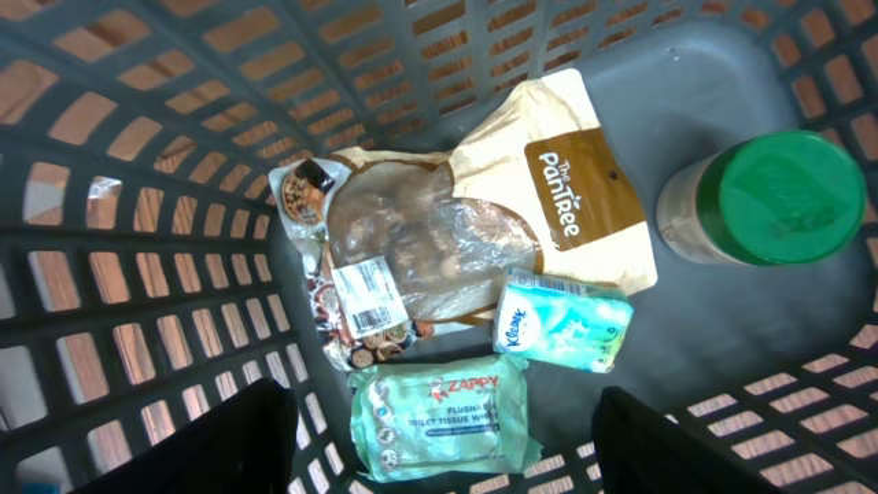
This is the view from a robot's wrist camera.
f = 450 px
- which closer to fingertip, the packet at 436,413 or the basket at 172,95
- The basket is the nearer one.
- Camera view: the green-lidded container at 763,206 left or right of the gripper?
- Pretty sure it's right.
- Please find the distance between the barcode at 371,320 and the gripper's fingertips. Answer in inches.
- Around 8.1 inches, I'd say.
- what's the forward distance to the green-lidded container at 763,206 from the fingertips along the gripper's axis
Answer in inches.
- Roughly 5.1 inches ahead of the tips.
